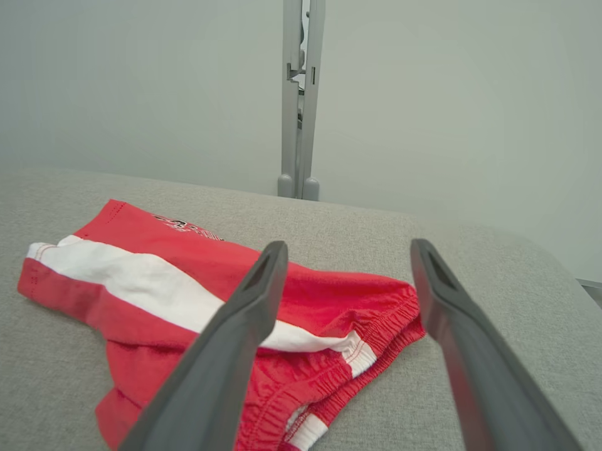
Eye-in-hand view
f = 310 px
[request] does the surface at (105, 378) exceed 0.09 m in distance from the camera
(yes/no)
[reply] yes
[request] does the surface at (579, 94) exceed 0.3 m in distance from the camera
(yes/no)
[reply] yes
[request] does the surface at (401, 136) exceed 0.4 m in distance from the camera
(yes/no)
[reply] yes
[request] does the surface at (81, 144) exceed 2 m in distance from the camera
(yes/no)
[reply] no
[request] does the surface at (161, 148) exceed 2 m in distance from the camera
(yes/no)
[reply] no
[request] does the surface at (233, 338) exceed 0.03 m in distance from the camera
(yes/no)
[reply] yes
